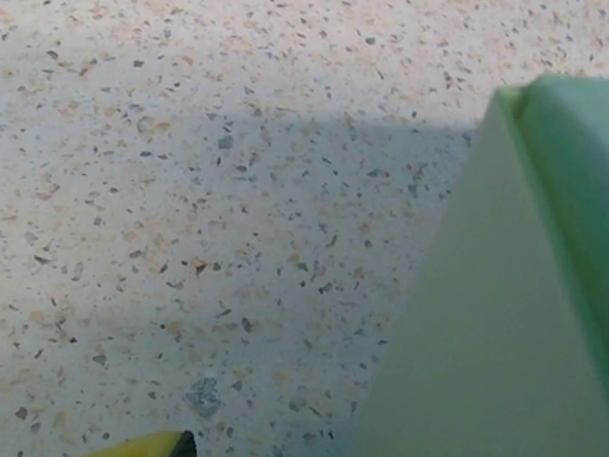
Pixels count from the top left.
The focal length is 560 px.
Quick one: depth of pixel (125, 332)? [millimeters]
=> Somewhere near 130 millimeters.
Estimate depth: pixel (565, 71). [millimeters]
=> Around 190 millimeters.
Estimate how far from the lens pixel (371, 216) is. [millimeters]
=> Depth: 154 millimeters.
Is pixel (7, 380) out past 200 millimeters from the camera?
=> No
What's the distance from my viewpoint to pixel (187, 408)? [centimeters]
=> Depth: 12.3 centimeters.
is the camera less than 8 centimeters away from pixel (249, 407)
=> No
